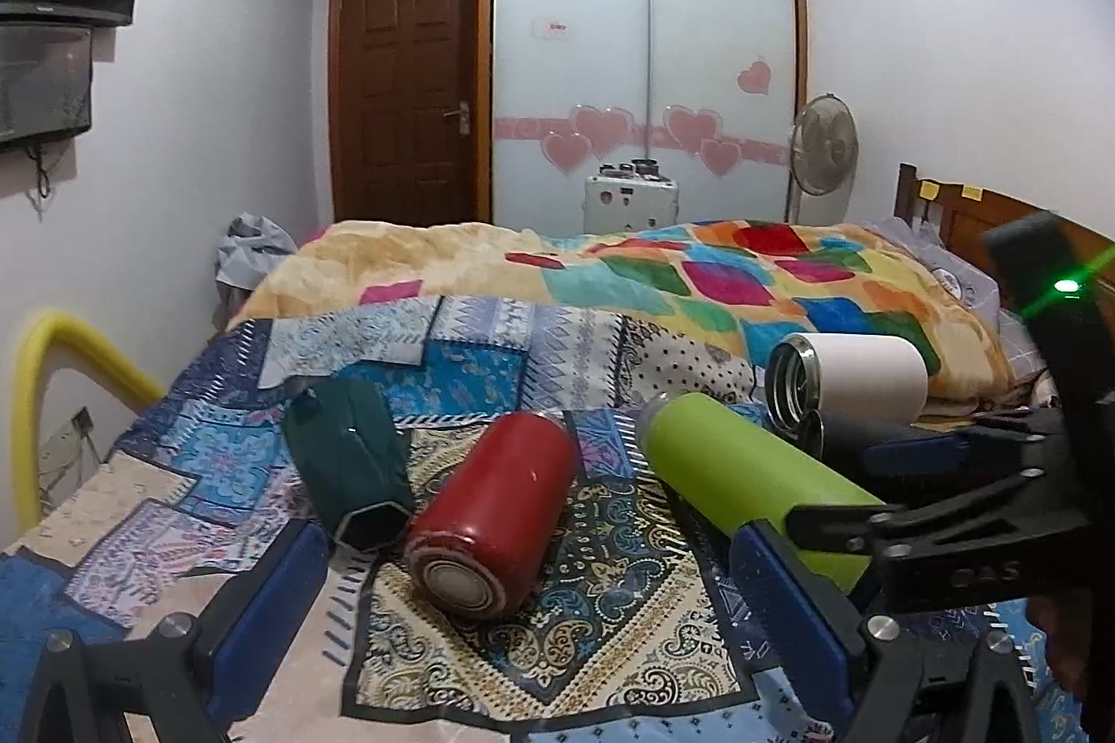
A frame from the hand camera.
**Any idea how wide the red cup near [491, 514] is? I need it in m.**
~0.058 m

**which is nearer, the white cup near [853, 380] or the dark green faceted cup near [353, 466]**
The dark green faceted cup

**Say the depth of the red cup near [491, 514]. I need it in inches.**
~8.0 in

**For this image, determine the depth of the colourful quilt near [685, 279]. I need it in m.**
~0.783 m

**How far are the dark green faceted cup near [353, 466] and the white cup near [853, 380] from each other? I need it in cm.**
~34.0 cm

